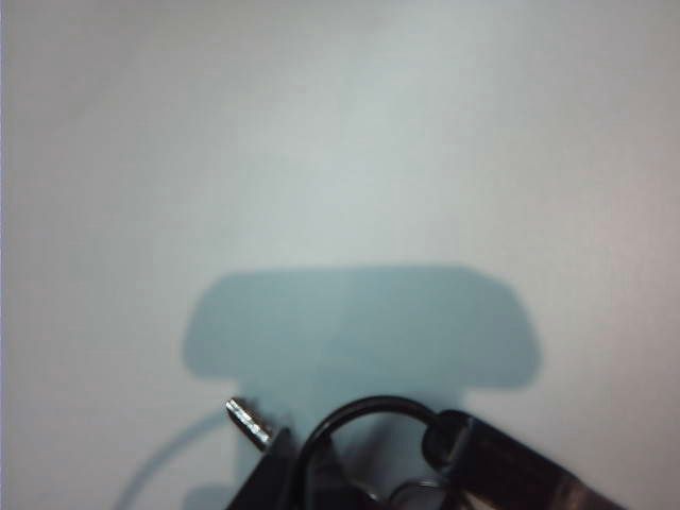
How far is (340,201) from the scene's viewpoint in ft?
0.37

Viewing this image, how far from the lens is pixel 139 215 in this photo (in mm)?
132

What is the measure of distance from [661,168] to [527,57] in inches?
1.38

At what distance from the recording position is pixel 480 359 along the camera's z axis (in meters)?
0.10

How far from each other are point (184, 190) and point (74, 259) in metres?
0.04

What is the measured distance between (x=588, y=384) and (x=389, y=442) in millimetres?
41

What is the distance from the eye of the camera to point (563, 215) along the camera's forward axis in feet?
0.32

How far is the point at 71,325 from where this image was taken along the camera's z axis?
0.449 ft

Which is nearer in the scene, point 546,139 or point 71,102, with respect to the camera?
point 546,139

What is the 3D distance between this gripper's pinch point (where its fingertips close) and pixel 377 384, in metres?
0.02

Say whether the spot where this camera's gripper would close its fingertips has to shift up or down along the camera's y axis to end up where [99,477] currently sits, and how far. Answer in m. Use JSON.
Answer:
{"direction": "down", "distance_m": 0.022}

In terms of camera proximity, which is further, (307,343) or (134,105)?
(134,105)

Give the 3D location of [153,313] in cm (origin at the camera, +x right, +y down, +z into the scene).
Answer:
(-5.2, 1.5, 12.8)

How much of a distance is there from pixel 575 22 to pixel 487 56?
0.060ft

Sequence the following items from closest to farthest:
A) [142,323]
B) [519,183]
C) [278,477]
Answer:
[278,477]
[519,183]
[142,323]

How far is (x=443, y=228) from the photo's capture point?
10.6cm

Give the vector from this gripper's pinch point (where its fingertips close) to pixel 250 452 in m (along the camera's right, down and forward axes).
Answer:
(-0.015, 0.009, 0.022)

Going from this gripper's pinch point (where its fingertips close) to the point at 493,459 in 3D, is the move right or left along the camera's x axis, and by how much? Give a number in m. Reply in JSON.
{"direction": "right", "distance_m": 0.036}

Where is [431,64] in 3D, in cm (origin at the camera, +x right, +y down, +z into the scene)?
(1.9, -4.3, 10.9)

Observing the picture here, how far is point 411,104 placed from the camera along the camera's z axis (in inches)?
4.34

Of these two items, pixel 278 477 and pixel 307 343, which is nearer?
pixel 278 477

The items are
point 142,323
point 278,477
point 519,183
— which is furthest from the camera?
point 142,323

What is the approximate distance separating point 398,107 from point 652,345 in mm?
72

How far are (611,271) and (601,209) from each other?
0.041 feet

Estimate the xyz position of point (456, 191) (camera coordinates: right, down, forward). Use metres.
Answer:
(0.023, -0.014, 0.106)

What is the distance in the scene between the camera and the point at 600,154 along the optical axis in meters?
0.10

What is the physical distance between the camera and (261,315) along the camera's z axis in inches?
4.66
